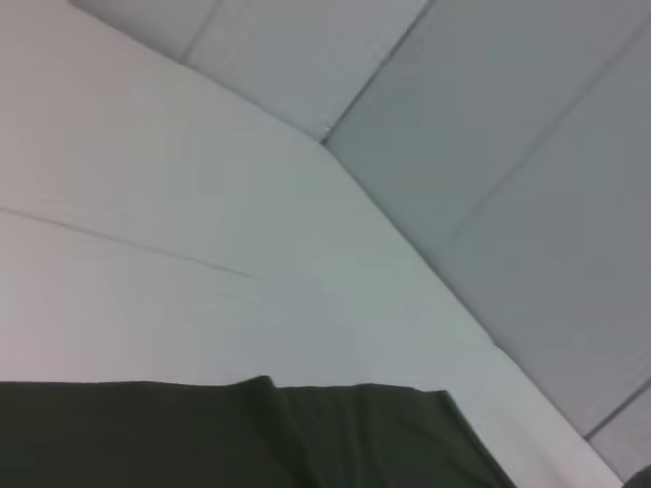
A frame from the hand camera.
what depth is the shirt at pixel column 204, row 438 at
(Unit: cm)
about 35.7 cm
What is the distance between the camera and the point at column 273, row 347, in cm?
about 50.3 cm
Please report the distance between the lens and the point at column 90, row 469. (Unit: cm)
about 28.9 cm
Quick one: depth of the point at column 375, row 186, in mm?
about 1236 mm
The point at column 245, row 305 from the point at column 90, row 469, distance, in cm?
about 24.9 cm
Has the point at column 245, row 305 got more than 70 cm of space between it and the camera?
no
